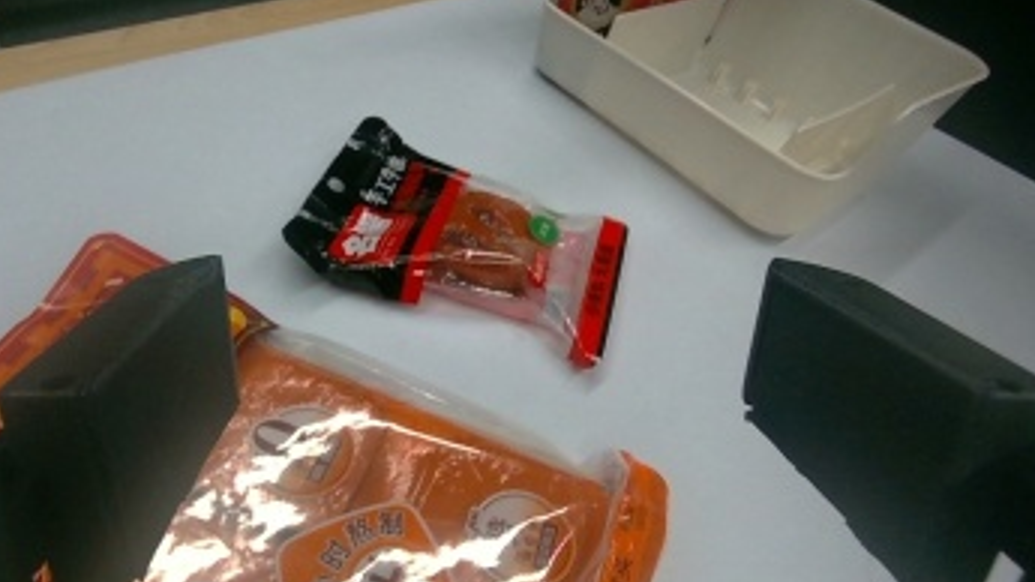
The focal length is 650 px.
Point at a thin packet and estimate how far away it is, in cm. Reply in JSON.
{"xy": [403, 226], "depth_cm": 31.0}
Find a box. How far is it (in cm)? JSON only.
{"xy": [775, 82], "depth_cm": 45.7}
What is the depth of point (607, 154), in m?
0.41
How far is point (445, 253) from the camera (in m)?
0.29
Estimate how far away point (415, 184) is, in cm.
34.0
